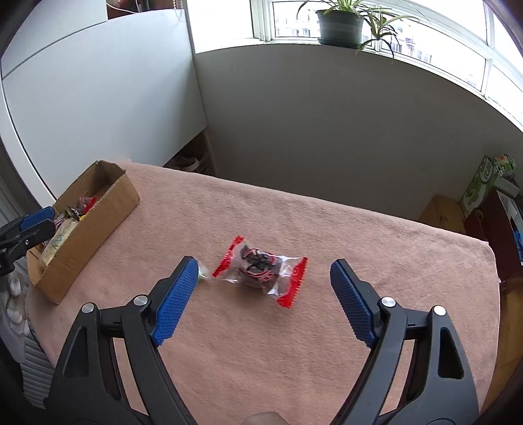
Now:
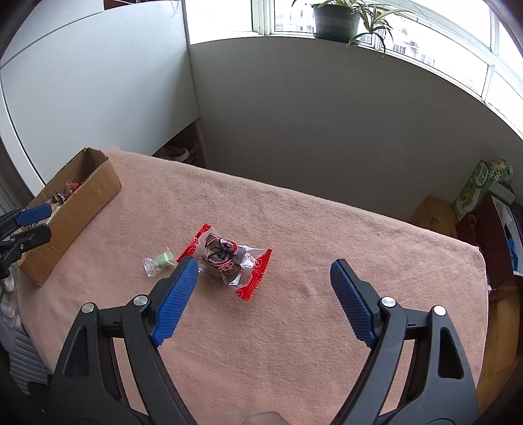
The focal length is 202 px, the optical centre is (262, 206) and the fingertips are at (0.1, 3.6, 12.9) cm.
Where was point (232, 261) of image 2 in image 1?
[271, 271]
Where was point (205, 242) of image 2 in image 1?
[240, 254]
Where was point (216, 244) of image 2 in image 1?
[253, 255]
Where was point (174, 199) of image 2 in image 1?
[199, 212]
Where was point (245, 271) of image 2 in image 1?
[283, 280]
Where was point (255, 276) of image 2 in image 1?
[294, 284]
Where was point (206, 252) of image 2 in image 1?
[244, 265]
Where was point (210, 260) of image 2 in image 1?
[249, 272]
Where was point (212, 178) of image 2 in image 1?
[237, 189]
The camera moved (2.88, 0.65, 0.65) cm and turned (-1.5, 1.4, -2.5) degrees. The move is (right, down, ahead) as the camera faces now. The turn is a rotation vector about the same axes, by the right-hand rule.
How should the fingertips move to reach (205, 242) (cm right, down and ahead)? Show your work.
In image 1: (240, 254)
Lens distortion: too large to triangulate
Depth by eye: about 20.6 cm
Right of the camera: about -6.1 cm
Down from the camera: about 3.8 cm
From the fingertips = (right, down, depth) - fingertips = (-6.1, 3.8, 20.6) - (0.1, 3.6, 12.9) = (-6.2, 0.2, 7.7) cm
Between the fingers? no
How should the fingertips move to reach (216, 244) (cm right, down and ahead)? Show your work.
In image 1: (253, 255)
Lens distortion: small
Without the rotation = (253, 255) rotated by (1.5, -1.4, 2.5) degrees = (246, 249)
Disparity in x = 246 - 216 = 30 px
Pixels from centre = 246 - 262 = -16 px
Depth = (focal length * move right - pixels from centre * move ahead) / disparity = (202 * 2.88 - (-16) * 0.65) / 30 = (581.76 - (-10.4)) / 30 = 592.16 / 30 = 19.7 cm
Right of the camera: about -4.7 cm
Down from the camera: about 3.8 cm
From the fingertips = (right, down, depth) - fingertips = (-4.7, 3.8, 19.7) - (0.1, 3.6, 12.9) = (-4.8, 0.2, 6.8) cm
Between the fingers? no
